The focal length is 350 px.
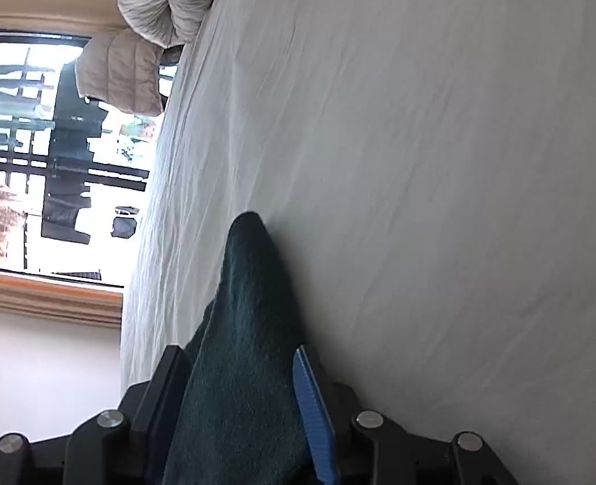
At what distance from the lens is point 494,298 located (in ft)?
0.306

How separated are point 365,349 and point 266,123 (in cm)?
20.9

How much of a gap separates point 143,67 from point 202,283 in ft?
6.266

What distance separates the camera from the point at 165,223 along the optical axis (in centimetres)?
65.0

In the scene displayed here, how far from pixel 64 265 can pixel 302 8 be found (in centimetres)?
397.9

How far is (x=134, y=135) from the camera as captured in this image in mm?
3283

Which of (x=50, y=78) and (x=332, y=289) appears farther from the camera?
(x=50, y=78)

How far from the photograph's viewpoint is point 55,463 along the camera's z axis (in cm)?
5.2

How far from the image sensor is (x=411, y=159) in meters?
0.136

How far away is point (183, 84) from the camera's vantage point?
0.876 meters

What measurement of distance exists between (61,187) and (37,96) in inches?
52.07

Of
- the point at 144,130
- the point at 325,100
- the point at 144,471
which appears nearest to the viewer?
the point at 144,471

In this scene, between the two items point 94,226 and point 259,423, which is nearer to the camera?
point 259,423

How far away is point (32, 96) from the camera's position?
6.956ft

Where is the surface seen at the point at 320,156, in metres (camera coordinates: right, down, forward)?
(0.014, -0.049, 0.197)

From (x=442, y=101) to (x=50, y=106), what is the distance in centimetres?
320.5

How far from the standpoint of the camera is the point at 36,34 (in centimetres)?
160.0

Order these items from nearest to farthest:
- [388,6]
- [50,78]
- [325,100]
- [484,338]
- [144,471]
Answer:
[144,471], [484,338], [388,6], [325,100], [50,78]

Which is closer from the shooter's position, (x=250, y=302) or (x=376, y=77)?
(x=376, y=77)

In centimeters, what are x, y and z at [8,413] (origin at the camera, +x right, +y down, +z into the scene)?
(-159.9, 96.7, 128.5)

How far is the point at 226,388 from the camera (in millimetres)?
199

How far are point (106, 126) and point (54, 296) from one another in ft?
5.444

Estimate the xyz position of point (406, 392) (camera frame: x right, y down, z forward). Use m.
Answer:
(0.041, 0.053, 0.114)
